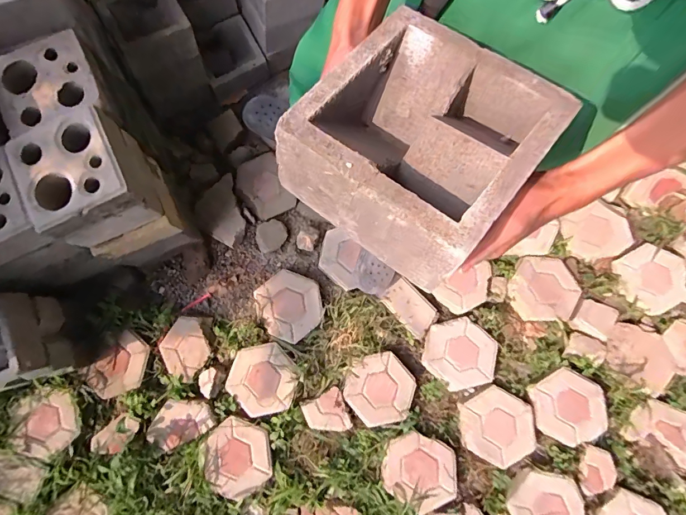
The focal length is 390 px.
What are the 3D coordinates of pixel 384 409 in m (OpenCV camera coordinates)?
(0.115, 0.441, 1.153)

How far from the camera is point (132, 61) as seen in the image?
3.293 ft

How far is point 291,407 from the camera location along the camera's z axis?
1116 mm

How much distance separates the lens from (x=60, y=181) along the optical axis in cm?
69.4

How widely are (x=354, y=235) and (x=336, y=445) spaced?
92.5cm

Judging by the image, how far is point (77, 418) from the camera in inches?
40.37

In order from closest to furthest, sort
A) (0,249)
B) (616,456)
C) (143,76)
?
(0,249) < (143,76) < (616,456)

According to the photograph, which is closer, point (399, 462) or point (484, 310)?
point (399, 462)

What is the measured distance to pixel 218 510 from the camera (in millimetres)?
1013

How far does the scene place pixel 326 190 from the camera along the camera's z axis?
37.1 cm

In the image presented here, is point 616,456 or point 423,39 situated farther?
point 616,456

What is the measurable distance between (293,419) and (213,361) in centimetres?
29.0

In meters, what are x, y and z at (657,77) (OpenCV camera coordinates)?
(0.291, -0.168, 0.402)

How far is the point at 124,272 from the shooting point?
3.641ft

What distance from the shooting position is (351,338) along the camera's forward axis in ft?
3.909

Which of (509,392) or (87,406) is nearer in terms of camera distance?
(87,406)

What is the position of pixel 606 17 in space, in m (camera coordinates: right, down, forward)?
(0.236, -0.218, 0.385)

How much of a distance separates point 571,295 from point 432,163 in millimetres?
1150

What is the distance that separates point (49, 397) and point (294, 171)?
1.097m

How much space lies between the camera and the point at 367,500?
108.3cm

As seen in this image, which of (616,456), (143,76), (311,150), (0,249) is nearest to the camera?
(311,150)

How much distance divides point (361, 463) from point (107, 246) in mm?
896

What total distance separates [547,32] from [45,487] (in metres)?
1.414
